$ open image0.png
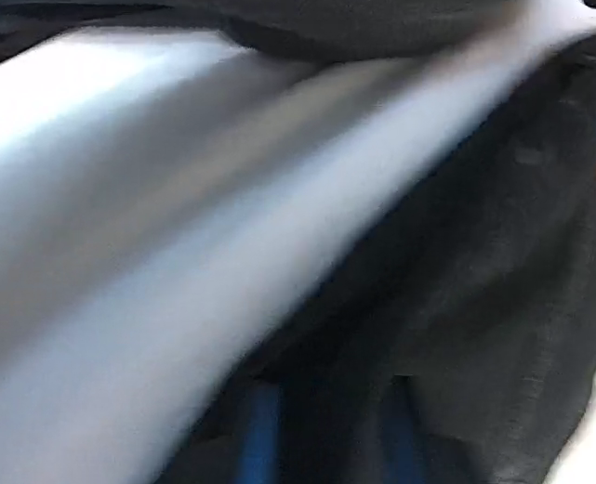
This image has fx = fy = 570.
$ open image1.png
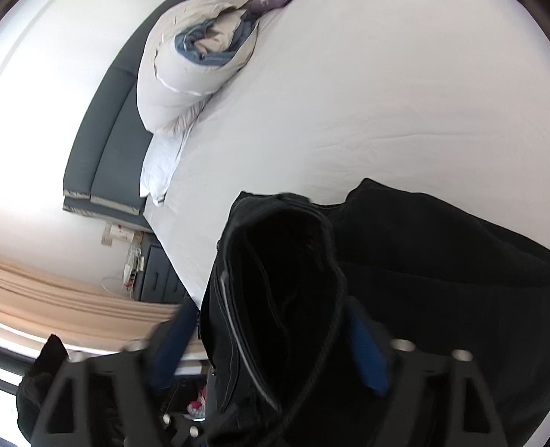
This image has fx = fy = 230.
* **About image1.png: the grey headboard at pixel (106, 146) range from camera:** 107.2 cm
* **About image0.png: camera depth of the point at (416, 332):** 11.6 cm
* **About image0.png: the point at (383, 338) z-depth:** 11.3 cm
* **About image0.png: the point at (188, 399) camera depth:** 11.2 cm
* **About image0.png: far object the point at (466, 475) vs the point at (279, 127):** the point at (279, 127)
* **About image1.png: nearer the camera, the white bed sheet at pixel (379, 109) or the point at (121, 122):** the white bed sheet at pixel (379, 109)
